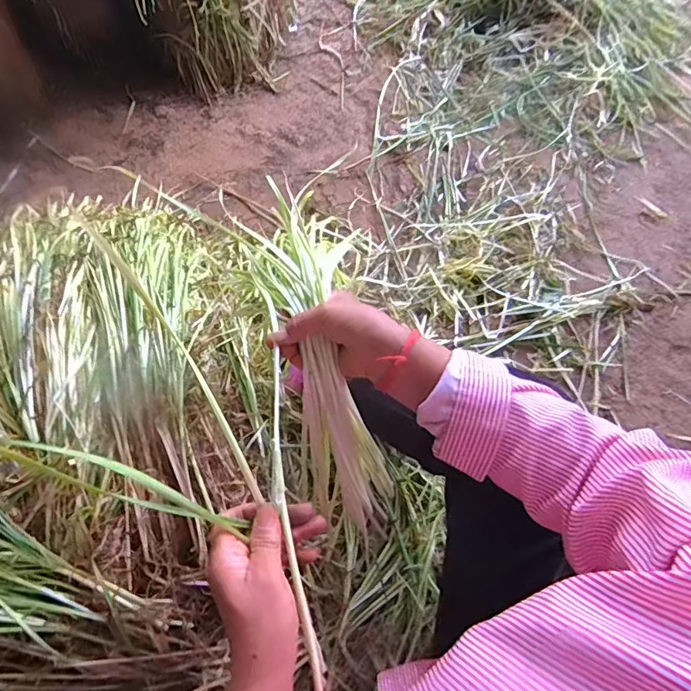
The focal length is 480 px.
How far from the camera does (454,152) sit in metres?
1.073

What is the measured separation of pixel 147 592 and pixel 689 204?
121.2 cm

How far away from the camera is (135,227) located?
0.808 metres

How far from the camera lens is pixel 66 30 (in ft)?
3.267

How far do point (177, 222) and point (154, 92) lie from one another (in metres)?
0.391

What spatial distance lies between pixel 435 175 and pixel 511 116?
252mm

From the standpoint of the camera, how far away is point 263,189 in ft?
3.280

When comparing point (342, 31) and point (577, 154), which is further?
point (342, 31)

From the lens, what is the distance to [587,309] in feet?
2.969

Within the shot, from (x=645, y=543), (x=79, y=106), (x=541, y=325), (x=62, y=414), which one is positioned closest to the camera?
(x=645, y=543)

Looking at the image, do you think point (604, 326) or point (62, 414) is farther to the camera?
point (604, 326)

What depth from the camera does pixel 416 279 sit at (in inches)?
37.14

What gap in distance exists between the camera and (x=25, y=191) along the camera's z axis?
0.931 metres

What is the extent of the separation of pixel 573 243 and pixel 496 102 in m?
0.404

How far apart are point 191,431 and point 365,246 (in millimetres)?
509

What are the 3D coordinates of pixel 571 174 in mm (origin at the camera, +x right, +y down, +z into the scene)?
(476, -363, 1053)

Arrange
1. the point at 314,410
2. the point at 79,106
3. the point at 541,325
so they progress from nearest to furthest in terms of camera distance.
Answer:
1. the point at 314,410
2. the point at 541,325
3. the point at 79,106

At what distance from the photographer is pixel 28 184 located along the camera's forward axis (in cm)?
93.6

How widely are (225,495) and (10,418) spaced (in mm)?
304

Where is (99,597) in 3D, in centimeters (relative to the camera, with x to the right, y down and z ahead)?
(-29.2, 29.8, 56.4)

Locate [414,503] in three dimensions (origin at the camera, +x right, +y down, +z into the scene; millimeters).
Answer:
(95, 220, 695)

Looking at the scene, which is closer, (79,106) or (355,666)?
(355,666)

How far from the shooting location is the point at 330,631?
1.957 ft
